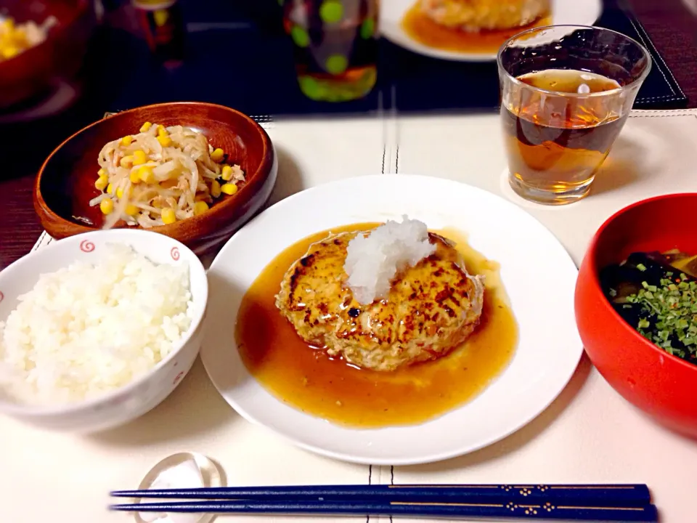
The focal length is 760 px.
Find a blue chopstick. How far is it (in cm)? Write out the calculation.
Pixel: (423, 492)
Edge pixels: (115, 492), (648, 492)
Span in the image = 648 − 115 = 533 px
Real span ≈ 23.2 cm
Distance = focal length × real span / span in the image = 760 × 23.2 / 533 = 33.1 cm
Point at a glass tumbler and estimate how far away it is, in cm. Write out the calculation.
Pixel: (565, 105)
Edge pixels: (531, 200), (592, 27)
Span in the image = √((592 − 531)² + (200 − 27)²) = 183 px
Real span ≈ 11.3 cm
Distance = focal length × real span / span in the image = 760 × 11.3 / 183 = 46.9 cm
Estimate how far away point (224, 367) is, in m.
0.381
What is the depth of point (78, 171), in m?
0.490
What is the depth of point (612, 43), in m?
0.475
